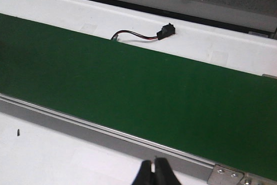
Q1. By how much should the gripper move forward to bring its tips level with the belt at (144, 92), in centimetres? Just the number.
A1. 23.2

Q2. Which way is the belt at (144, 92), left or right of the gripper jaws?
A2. left

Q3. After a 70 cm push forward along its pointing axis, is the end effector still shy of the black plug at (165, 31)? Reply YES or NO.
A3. NO

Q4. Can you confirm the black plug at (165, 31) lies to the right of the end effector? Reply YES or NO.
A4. YES

